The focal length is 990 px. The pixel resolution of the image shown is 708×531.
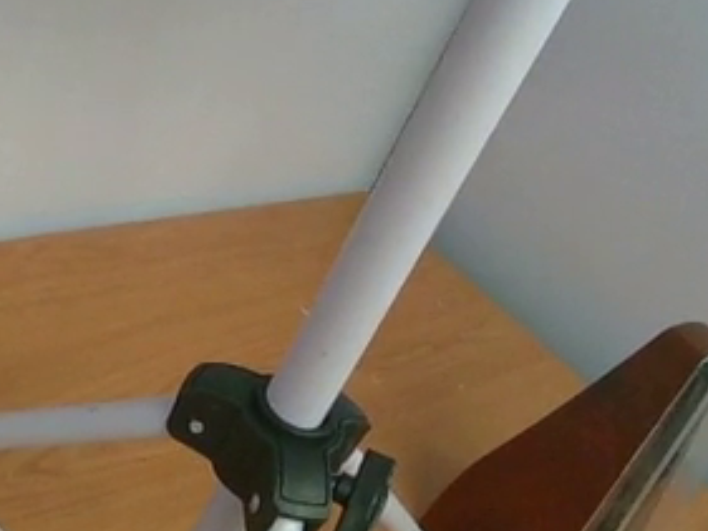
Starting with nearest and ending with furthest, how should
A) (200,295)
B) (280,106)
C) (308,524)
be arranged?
(308,524) < (200,295) < (280,106)

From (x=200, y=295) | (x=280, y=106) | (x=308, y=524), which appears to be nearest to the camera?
(x=308, y=524)

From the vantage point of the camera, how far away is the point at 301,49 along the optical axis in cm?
79.0

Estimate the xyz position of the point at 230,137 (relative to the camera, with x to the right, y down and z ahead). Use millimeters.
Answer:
(-101, -104, 798)

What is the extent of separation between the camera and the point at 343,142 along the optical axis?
91.7 cm

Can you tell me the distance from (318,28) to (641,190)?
0.303 m

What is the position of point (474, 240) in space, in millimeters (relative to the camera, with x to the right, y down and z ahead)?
(111, -24, 982)

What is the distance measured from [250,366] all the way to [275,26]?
259mm

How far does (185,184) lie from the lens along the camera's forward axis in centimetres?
79.7

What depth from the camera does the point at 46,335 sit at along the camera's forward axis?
616mm

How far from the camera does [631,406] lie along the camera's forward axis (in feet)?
1.768

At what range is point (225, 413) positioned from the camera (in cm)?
29.0

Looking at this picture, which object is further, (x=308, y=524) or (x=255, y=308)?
(x=255, y=308)

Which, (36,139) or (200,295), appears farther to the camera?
(200,295)

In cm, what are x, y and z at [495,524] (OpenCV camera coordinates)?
(7.9, 15.0, 58.9)

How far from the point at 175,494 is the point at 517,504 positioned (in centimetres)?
19.4

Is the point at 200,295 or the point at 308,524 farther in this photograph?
the point at 200,295

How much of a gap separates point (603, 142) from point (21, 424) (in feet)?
2.193

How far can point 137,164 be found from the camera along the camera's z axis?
0.741m

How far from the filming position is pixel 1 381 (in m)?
0.567

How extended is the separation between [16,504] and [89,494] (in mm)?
43

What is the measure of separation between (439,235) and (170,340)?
407 millimetres

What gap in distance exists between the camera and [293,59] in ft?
2.597
